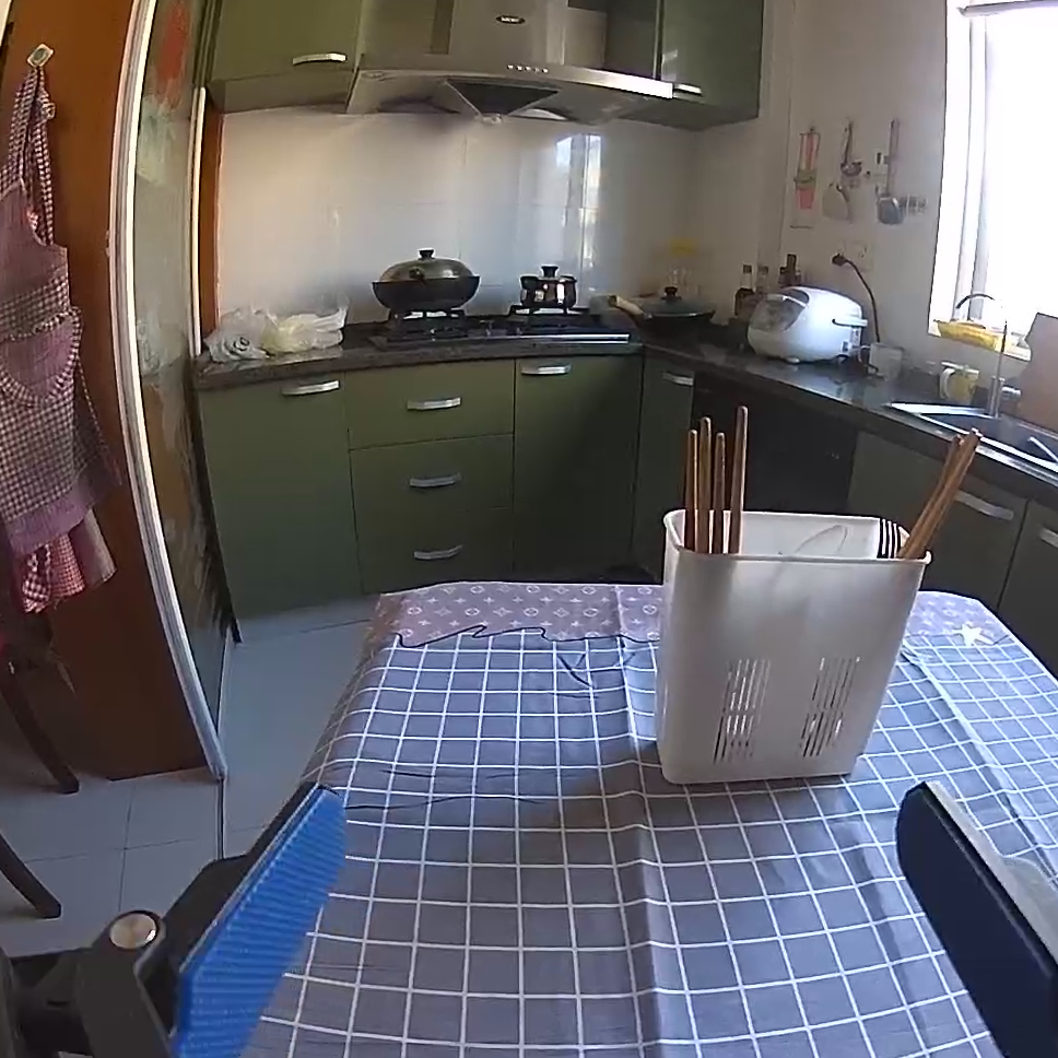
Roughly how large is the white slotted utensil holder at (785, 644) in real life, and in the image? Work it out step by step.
Physical span ~ 16.3 cm
Edge pixels: (784, 777), (797, 514)
Span in the image = sqrt((797 - 784)**2 + (777 - 514)**2) = 263 px
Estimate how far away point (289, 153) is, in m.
1.592
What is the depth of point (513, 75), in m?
1.416
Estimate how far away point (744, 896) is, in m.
0.329
